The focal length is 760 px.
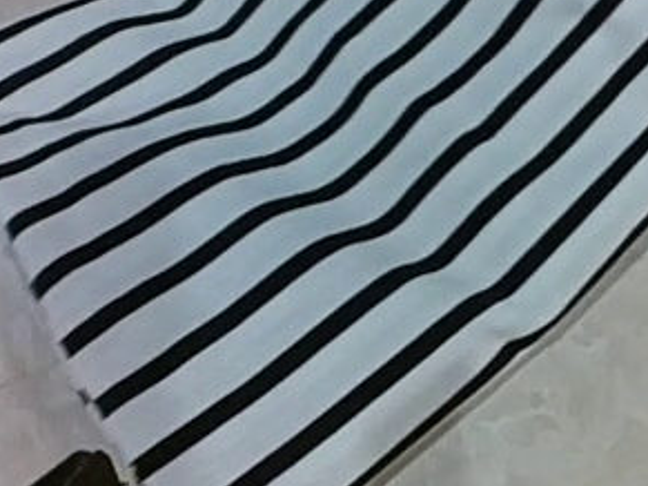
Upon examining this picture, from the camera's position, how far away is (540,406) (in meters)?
0.204

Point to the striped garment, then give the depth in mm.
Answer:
(350, 152), 227 mm

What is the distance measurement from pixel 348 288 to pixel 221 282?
1.37 inches

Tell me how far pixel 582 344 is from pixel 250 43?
0.146 m

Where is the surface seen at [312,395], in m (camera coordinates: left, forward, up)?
(0.003, 0.194, -0.039)

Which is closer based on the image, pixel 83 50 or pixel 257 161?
pixel 257 161

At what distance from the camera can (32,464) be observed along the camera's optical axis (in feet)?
0.681

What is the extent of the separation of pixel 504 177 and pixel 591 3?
0.059 m

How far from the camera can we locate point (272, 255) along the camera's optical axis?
0.211 m

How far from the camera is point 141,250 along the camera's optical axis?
0.700 feet

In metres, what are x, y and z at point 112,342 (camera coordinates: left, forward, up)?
(0.058, 0.201, -0.028)

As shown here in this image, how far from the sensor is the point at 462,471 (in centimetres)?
19.9

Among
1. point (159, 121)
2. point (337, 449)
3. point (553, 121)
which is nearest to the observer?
point (337, 449)

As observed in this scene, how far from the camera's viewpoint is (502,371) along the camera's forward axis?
0.686 feet

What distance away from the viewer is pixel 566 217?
0.679 ft

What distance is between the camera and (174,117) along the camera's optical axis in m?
0.242

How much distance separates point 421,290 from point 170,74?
115mm

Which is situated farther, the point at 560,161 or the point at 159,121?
the point at 159,121
